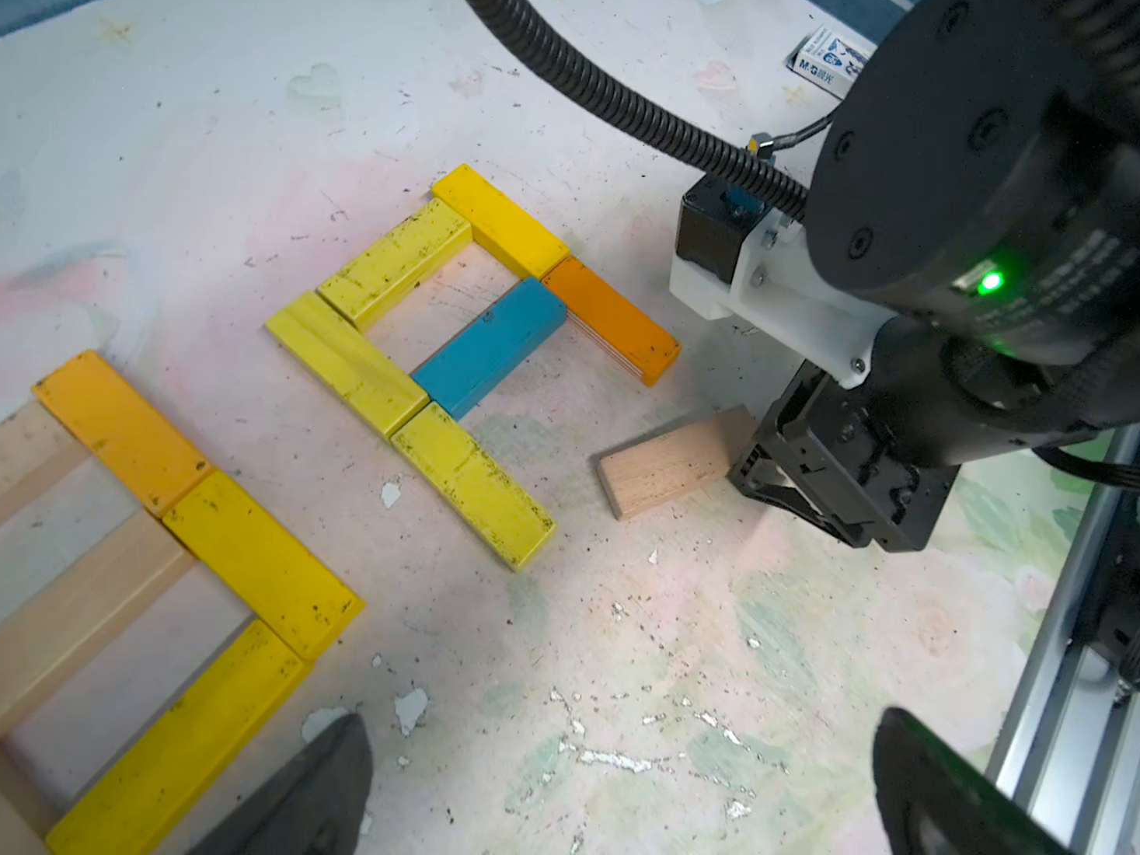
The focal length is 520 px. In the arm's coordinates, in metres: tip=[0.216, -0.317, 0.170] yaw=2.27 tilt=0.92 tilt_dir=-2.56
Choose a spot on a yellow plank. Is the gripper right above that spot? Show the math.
Yellow plank: at (500, 510)
Going straight down, the gripper lands at: (569, 698)
Offset right in the picture ~ -0.037 m
Offset up in the picture ~ 0.077 m
Picture right, in the arm's axes = (cos(yaw), sin(yaw)) = (cos(2.27), sin(2.27)) = (-0.644, 0.765)
Picture up, in the arm's axes = (-sin(yaw), cos(yaw)) = (-0.765, -0.644)
Move = offset right * picture right + offset up * picture up = -0.037 * (-0.644, 0.765) + 0.077 * (-0.765, -0.644) = (-0.035, -0.078) m
Target = tip + move = (0.216, -0.317) + (-0.035, -0.078) = (0.181, -0.395) m
Distance to move = sqrt((-0.035)**2 + (-0.078)**2) = 0.085 m
Lined up (within 0.02 m)? 0.085 >= 0.02, so no
